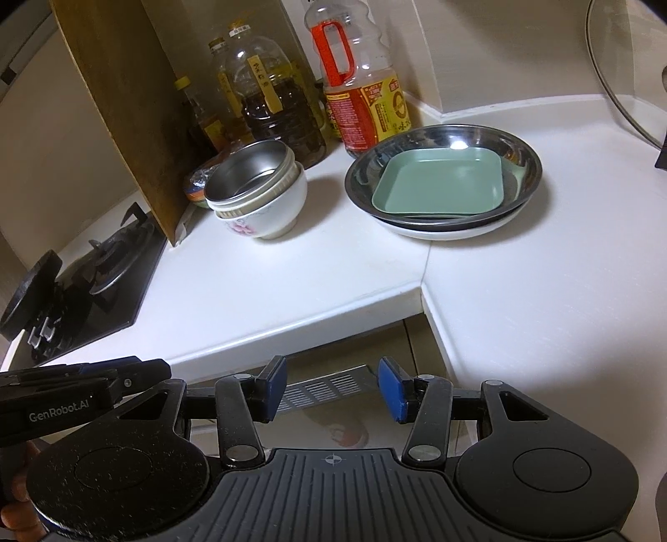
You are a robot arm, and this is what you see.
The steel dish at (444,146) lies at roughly 35.2 cm from the camera.
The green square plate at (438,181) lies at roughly 33.3 cm from the camera.
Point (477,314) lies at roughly 22.6 cm from the camera.
